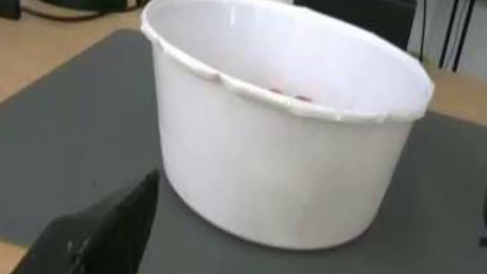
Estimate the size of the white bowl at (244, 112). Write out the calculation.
Real size ≈ 17.9 cm
Edges: (154, 79), (395, 168)
Size in the image = √((395 − 154)² + (168 − 79)²) = 257 px
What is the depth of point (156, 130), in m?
0.40
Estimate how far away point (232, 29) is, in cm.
42.4
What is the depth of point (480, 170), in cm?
49.5
